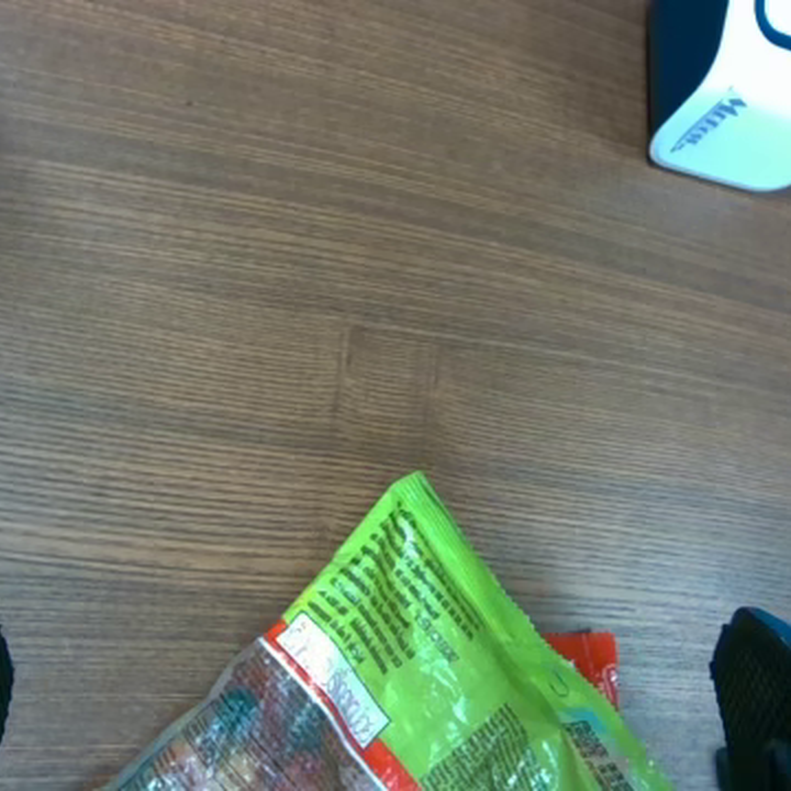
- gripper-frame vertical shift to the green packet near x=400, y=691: Down 0.11 m.
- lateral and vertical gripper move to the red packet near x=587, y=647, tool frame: Right 0.08 m / down 0.13 m.
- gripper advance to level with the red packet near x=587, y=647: 0.13 m.
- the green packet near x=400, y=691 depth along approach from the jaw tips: 0.09 m.
